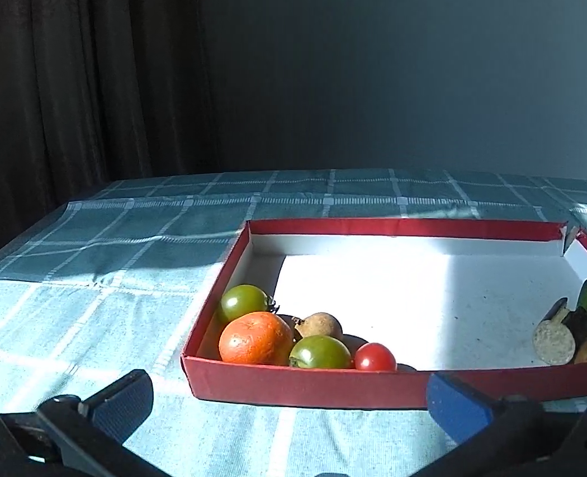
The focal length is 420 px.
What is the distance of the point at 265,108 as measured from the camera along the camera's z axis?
1265 millimetres

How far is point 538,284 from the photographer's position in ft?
1.03

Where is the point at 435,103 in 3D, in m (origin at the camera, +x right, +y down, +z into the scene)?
(0.393, -0.382, 1.072)

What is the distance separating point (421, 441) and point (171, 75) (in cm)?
118.5

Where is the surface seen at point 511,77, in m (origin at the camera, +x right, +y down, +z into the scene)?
(0.581, -0.444, 0.954)

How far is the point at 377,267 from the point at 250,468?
21.3cm

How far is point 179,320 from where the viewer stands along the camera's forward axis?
11.88 inches

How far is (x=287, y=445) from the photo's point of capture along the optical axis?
19.6 centimetres

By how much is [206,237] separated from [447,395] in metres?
0.35

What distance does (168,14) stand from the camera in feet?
3.56

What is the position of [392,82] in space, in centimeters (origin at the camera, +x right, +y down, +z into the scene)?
(27.6, -44.3, 109.7)

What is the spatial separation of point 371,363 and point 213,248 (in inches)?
9.43

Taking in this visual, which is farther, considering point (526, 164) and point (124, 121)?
point (526, 164)

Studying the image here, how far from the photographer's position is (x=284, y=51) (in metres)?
1.17

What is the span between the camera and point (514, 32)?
2.956ft

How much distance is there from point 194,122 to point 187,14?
1.194 ft

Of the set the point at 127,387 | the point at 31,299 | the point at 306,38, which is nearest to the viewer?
the point at 127,387

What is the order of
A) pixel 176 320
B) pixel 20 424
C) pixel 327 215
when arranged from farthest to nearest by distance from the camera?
pixel 327 215
pixel 176 320
pixel 20 424

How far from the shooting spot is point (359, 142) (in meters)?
1.21

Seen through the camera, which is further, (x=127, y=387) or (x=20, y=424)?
(x=127, y=387)

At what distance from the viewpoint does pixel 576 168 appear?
3.121ft

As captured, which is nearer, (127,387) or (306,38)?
(127,387)

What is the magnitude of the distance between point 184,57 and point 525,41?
998mm
